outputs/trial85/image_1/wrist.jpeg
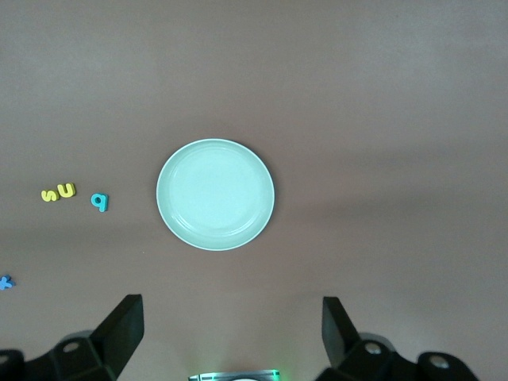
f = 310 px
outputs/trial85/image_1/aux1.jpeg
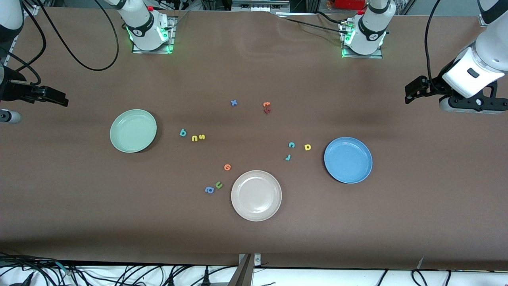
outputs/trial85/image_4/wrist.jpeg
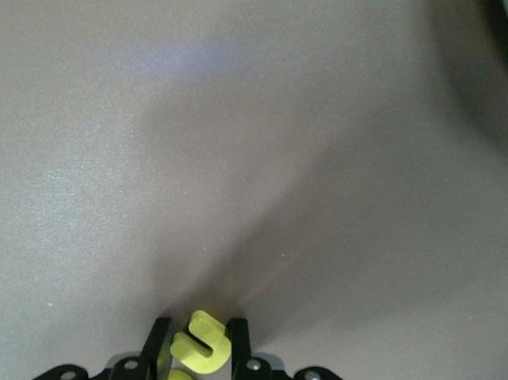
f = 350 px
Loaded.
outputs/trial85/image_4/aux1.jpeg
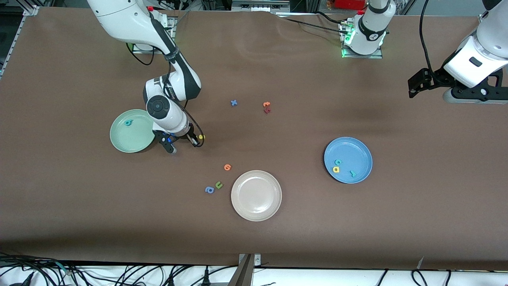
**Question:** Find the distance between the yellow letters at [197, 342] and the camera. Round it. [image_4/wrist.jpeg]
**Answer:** Roughly 16 cm.

